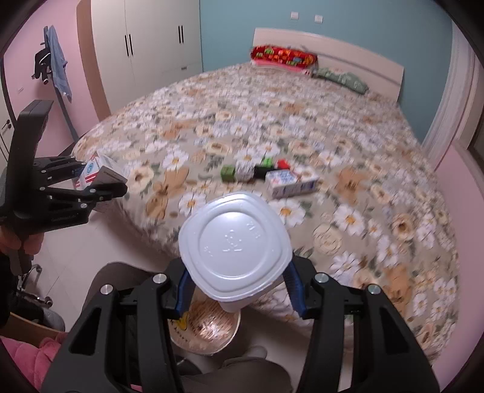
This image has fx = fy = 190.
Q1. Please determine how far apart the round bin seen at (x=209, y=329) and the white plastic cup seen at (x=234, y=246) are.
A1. 78.5 cm

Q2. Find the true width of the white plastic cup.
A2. 4.7 cm

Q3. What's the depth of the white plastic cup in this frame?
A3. 7.6 cm

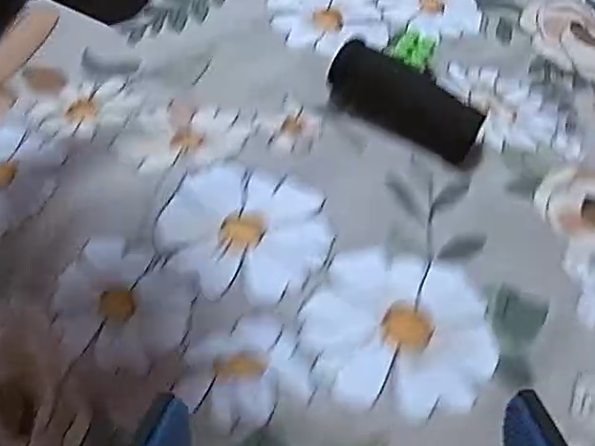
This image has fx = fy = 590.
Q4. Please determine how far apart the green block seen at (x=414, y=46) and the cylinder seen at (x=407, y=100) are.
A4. 6.5 cm

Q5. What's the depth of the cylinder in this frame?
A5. 29.1 cm

